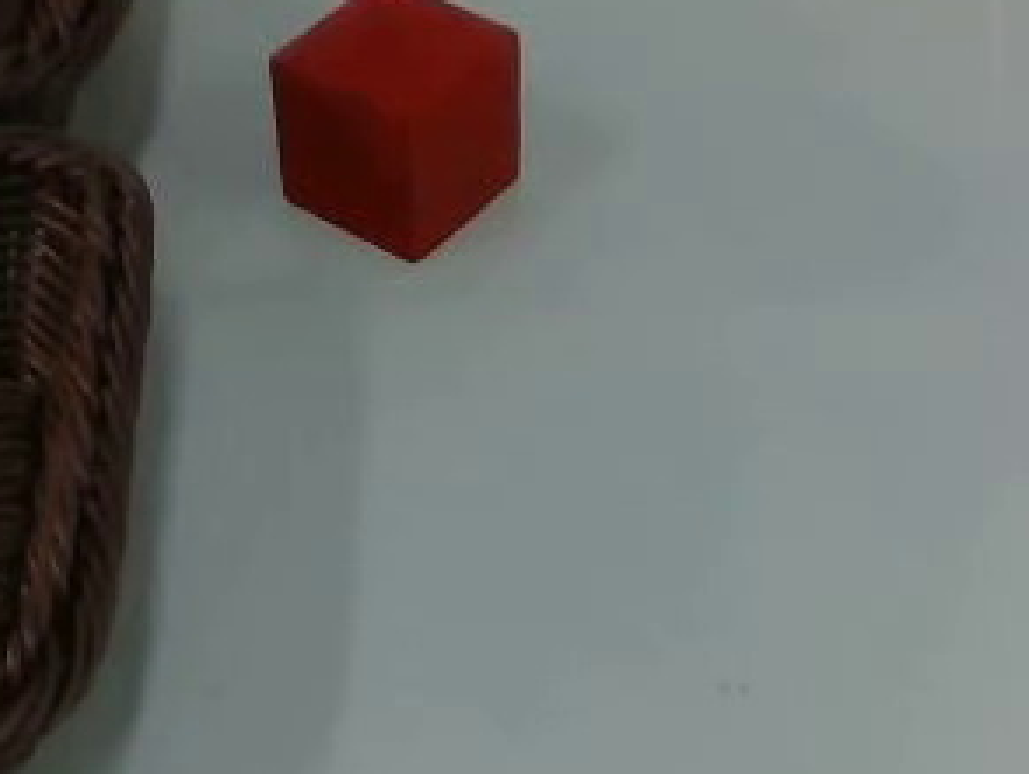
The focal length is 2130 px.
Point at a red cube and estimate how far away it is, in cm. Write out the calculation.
Position in the image: (404, 89)
Edge pixels: (274, 67), (520, 169)
Span in the image = sqrt((520 - 274)^2 + (169 - 67)^2) = 266 px
True span: about 7.7 cm
Depth = focal length * true span / span in the image = 2130 * 7.7 / 266 = 61.7 cm
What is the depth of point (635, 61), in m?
0.651
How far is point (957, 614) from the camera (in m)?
0.506
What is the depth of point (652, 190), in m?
0.611
